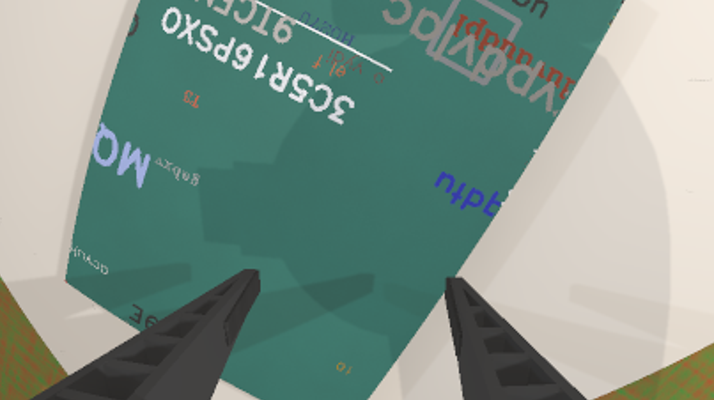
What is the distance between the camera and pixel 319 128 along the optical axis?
142mm

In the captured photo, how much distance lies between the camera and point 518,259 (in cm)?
15.6

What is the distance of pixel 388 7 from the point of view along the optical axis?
5.01 inches

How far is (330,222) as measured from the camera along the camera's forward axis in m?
0.151

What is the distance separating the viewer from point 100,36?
0.153m

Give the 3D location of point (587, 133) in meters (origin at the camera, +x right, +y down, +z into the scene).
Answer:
(0.069, -0.019, 0.139)

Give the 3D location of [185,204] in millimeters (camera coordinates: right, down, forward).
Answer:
(-56, 2, 157)

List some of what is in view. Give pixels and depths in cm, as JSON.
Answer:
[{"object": "book", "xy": [326, 112], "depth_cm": 14.0}]

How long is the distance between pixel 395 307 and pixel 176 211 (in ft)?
0.254

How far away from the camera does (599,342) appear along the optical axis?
0.532ft

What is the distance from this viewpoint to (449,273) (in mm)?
151

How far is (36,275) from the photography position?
0.641 ft
